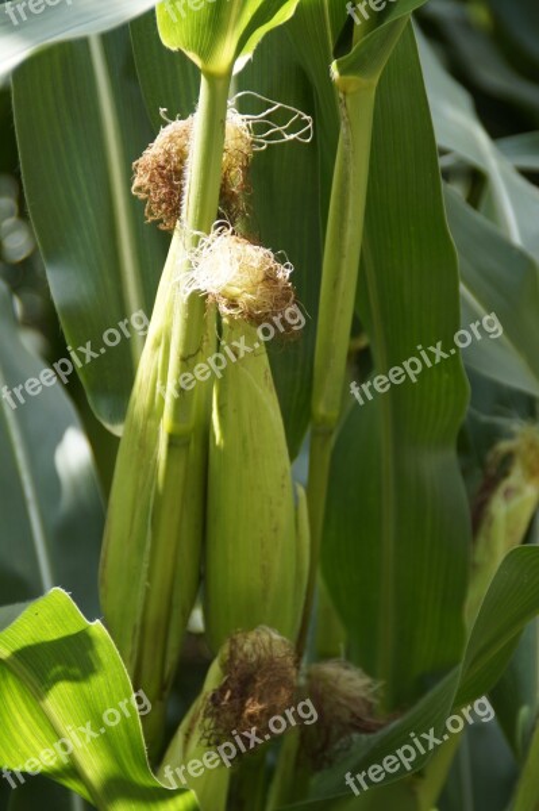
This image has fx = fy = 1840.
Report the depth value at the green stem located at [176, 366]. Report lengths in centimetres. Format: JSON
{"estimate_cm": 119.7}

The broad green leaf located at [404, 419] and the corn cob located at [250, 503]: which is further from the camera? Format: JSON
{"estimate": "broad green leaf"}

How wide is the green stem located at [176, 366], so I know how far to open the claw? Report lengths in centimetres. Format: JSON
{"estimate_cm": 2.6}

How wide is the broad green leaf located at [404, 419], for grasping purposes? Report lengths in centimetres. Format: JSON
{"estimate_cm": 8.7}

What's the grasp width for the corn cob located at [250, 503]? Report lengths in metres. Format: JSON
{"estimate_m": 0.057}

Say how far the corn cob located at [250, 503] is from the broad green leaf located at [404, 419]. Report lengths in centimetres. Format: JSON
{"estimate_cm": 24.5}

